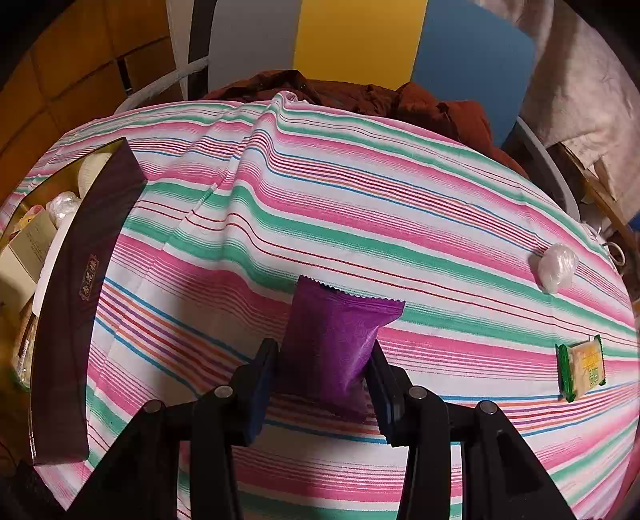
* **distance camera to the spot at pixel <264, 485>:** 9.7 cm
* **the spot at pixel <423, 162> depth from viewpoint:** 22.7 cm
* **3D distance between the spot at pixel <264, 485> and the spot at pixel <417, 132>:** 37.3 cm
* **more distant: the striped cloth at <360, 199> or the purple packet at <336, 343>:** the striped cloth
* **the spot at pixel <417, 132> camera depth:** 25.5 cm
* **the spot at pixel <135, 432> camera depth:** 5.0 cm
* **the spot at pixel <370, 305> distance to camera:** 11.1 cm
